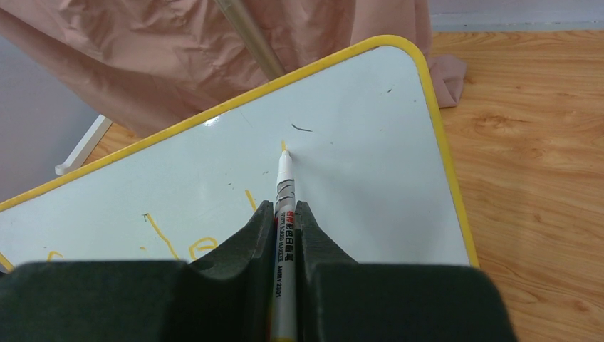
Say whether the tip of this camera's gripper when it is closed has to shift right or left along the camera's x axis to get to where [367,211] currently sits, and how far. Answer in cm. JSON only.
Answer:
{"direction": "right", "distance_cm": 5.0}

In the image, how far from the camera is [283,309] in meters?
0.081

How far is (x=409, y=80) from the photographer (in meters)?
0.167

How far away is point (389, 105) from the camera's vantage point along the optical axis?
0.567 feet

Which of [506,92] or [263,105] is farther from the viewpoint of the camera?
[506,92]

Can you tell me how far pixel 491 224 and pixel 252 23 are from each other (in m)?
0.321

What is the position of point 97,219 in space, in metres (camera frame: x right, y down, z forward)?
(-0.150, 0.038, 0.226)

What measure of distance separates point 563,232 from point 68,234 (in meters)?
0.441

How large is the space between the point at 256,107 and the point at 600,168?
357mm

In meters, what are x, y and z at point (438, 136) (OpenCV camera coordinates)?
(0.080, -0.019, 0.175)

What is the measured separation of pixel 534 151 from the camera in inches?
13.36

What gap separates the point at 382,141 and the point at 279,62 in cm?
21.0

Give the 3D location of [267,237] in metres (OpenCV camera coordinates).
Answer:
(-0.010, 0.022, 0.100)

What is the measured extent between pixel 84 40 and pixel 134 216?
0.209 m

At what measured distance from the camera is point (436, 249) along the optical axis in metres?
0.201

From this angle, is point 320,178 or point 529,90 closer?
point 320,178

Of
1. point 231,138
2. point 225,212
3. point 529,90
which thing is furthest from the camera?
point 529,90

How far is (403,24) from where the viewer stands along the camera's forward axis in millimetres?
274

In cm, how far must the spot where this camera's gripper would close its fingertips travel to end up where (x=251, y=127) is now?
6.4

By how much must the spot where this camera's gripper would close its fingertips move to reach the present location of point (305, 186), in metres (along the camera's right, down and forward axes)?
(0.010, -0.009, 0.048)

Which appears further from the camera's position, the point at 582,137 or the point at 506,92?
the point at 506,92

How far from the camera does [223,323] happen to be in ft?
0.172

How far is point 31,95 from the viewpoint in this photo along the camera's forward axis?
608 mm

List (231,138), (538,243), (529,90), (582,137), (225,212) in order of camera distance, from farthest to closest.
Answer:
1. (529,90)
2. (582,137)
3. (538,243)
4. (225,212)
5. (231,138)

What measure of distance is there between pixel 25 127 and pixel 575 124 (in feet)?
2.941

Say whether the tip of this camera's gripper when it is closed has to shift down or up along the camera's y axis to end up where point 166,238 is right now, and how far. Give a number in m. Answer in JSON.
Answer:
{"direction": "down", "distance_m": 0.032}

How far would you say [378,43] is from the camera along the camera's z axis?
164mm
